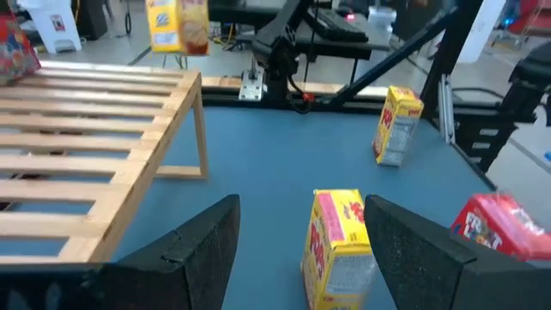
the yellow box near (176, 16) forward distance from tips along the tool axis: 26.9 cm.
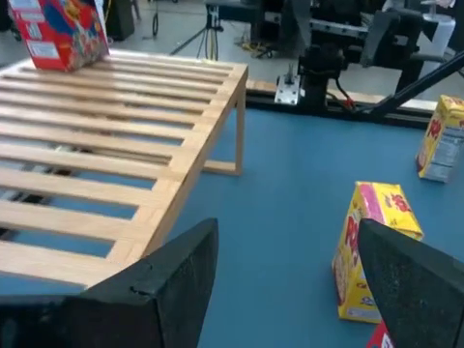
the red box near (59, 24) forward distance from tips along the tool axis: 25.4 cm.
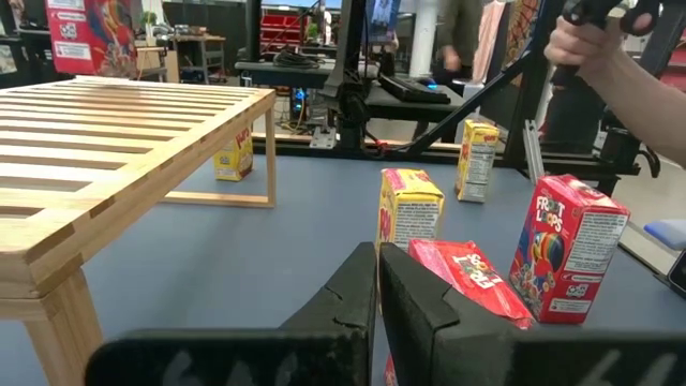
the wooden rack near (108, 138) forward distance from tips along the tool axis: 11.7 cm.
